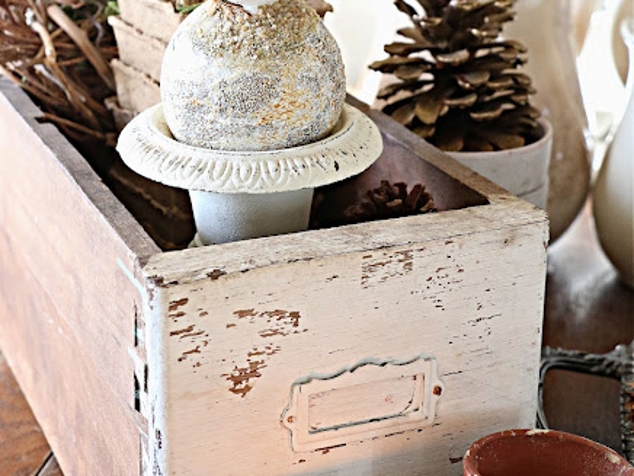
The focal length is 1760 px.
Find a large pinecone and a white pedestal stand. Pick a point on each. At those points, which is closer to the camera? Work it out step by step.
Large pinecone: pixel (455, 53), depth ≈ 108.8 cm
White pedestal stand: pixel (249, 173), depth ≈ 83.4 cm
Compare the depths: 83.4 < 108.8
Closer: white pedestal stand
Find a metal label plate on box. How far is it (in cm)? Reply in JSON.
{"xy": [362, 402], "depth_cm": 83.6}
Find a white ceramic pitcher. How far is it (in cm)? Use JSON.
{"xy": [540, 8], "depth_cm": 118.7}
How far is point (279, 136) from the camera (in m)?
0.845
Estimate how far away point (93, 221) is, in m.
0.852
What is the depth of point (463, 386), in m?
0.856
